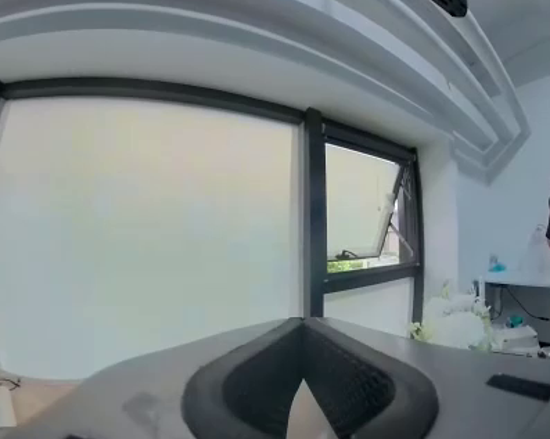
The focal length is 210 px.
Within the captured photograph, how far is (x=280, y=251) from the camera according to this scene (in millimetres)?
974

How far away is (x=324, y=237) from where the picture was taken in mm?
967

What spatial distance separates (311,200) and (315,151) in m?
0.248

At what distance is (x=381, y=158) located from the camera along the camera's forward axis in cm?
128.5

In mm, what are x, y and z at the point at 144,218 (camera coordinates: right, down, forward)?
(-515, -4, 770)

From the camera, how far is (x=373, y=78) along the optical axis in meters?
0.862

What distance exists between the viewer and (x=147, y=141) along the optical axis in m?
0.785

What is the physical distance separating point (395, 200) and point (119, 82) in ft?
5.972

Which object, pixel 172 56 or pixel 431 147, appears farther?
pixel 431 147

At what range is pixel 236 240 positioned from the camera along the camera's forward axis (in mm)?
900

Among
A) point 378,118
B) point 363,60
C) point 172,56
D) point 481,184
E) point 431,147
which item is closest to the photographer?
point 172,56

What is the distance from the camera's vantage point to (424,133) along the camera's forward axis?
1075mm

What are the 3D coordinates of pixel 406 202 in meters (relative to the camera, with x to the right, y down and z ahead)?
(0.975, -0.123, 1.376)

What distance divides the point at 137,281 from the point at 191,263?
228mm

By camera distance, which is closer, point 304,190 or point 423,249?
point 304,190

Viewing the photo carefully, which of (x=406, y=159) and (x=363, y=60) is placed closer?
(x=363, y=60)

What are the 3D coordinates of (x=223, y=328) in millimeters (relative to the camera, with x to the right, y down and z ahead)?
(-228, 474, 847)

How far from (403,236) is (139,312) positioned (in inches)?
65.91

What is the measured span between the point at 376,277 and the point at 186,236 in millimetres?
1013

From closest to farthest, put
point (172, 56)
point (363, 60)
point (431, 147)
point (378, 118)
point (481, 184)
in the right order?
1. point (172, 56)
2. point (363, 60)
3. point (378, 118)
4. point (431, 147)
5. point (481, 184)

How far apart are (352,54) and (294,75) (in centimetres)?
35.9

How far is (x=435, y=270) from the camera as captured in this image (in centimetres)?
116.8

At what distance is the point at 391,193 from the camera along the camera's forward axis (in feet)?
4.748
